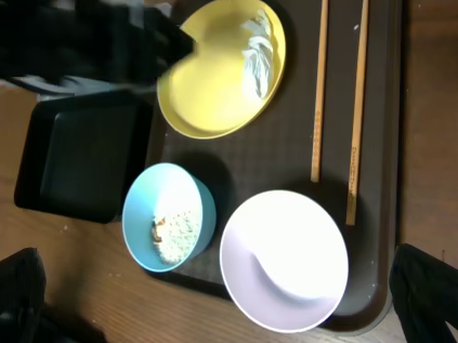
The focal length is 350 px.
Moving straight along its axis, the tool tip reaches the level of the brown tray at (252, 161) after 0.280 m.
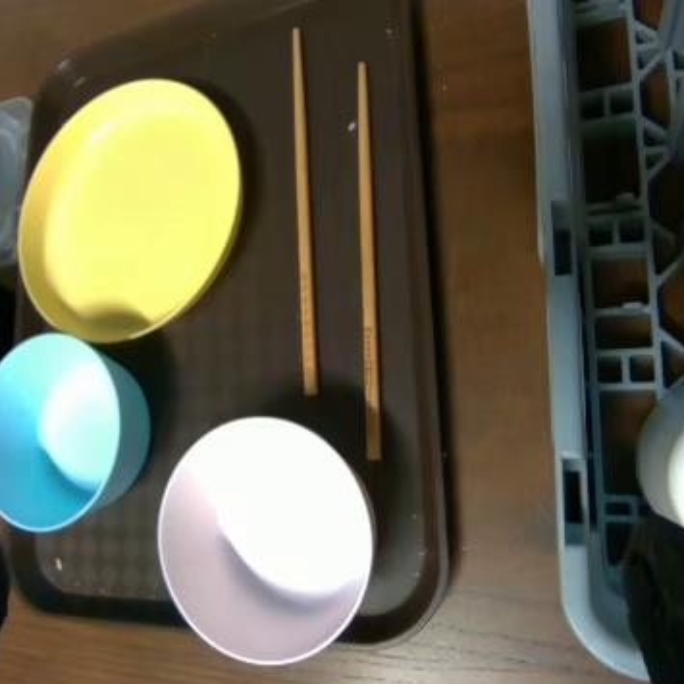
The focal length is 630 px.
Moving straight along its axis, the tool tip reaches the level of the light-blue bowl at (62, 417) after 0.296 m.
